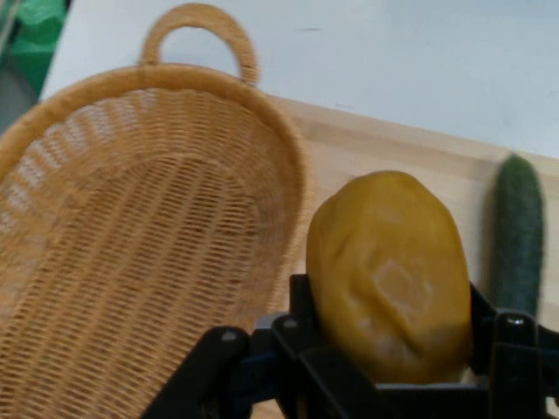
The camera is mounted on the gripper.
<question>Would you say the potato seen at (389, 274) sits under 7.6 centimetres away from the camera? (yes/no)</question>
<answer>no</answer>
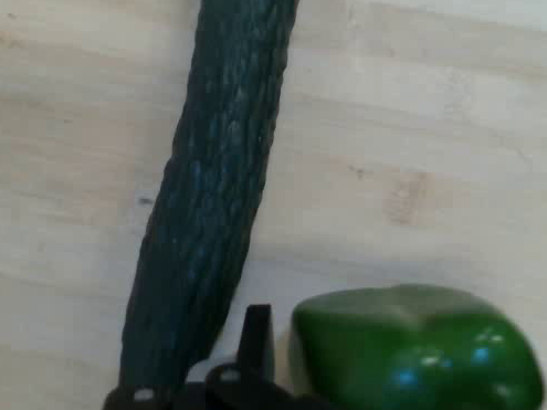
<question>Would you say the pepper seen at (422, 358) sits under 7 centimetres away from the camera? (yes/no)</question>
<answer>no</answer>
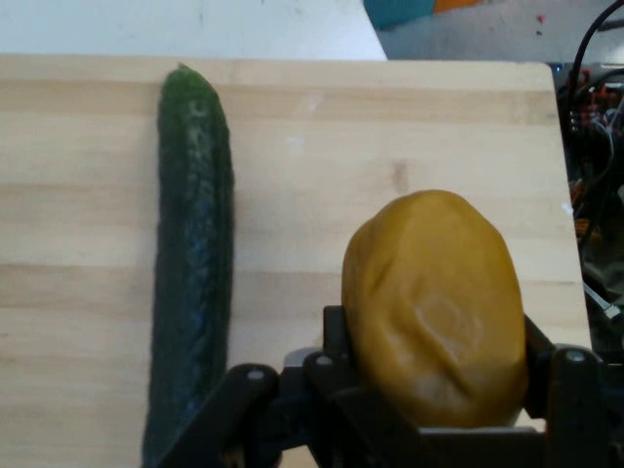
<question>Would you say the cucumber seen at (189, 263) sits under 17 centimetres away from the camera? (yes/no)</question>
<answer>no</answer>
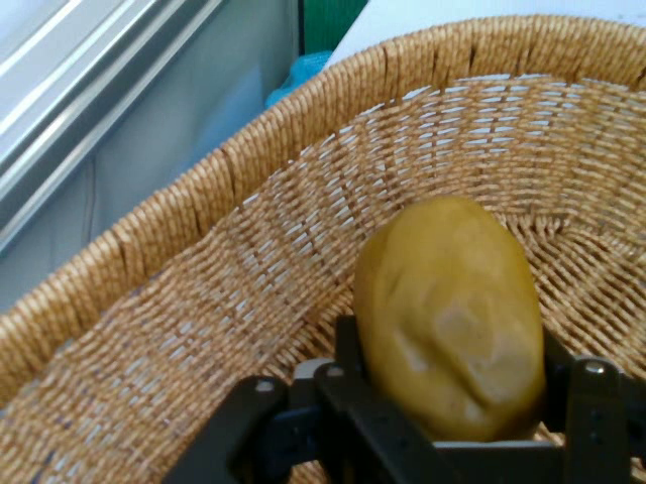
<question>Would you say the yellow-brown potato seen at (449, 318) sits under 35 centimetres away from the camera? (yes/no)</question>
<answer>yes</answer>
